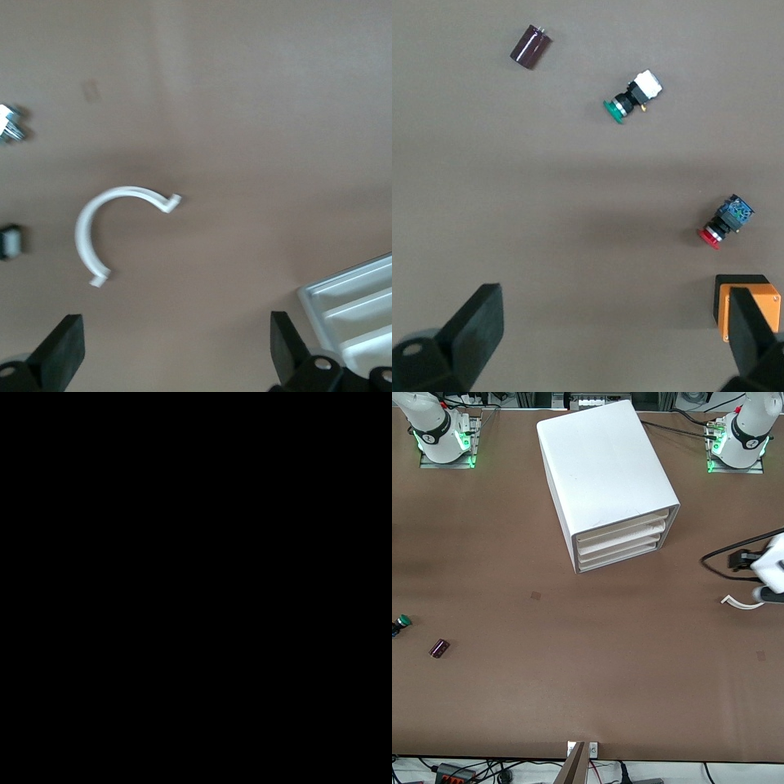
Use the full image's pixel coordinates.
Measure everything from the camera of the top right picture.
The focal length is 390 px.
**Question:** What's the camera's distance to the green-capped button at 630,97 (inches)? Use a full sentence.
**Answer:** The camera sees the green-capped button at 630,97 at a depth of 20.4 in.

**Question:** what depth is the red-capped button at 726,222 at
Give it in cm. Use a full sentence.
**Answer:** The red-capped button at 726,222 appears at a camera distance of 54.4 cm.

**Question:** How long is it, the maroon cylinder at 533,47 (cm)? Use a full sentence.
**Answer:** Taking its longest dimension, the maroon cylinder at 533,47 measures about 5.3 cm.

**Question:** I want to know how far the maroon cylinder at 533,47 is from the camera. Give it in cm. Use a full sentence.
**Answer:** The maroon cylinder at 533,47 is at a depth of 50.4 cm.

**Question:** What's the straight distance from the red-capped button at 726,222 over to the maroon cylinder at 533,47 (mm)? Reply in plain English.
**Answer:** Straight-line distance, the red-capped button at 726,222 to the maroon cylinder at 533,47: 355 mm.

